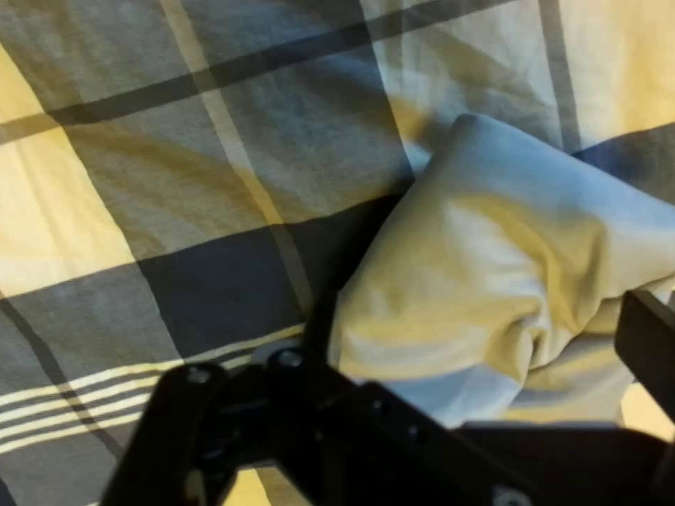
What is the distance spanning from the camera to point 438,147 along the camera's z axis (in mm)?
247

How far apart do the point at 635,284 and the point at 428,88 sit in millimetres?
128

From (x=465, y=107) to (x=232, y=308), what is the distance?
0.161m

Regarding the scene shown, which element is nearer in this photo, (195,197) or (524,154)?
(524,154)

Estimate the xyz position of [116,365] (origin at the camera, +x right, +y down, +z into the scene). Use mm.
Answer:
(-126, 65, 306)

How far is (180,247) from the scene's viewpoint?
277mm

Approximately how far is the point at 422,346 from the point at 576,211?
0.292 ft

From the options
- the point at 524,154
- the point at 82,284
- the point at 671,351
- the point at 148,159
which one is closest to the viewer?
the point at 671,351

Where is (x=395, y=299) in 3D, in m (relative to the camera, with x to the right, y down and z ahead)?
(0.026, 0.020, 0.227)

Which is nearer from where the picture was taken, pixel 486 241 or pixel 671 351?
pixel 671 351

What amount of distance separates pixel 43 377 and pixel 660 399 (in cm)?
31.4

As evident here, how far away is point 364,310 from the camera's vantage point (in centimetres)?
23.1

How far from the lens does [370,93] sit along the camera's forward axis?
0.785 ft

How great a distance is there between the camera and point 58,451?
333 mm

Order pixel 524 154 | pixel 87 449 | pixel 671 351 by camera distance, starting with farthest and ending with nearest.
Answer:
pixel 87 449 > pixel 524 154 > pixel 671 351

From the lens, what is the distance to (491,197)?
0.688 feet

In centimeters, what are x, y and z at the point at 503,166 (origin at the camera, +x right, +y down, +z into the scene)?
(6.9, -3.6, 20.9)

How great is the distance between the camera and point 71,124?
25.6 centimetres

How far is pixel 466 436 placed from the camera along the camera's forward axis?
90mm

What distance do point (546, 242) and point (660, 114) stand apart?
0.089m

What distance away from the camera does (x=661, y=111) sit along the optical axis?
230 mm

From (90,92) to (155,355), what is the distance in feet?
0.469

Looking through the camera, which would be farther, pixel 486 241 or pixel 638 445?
pixel 486 241
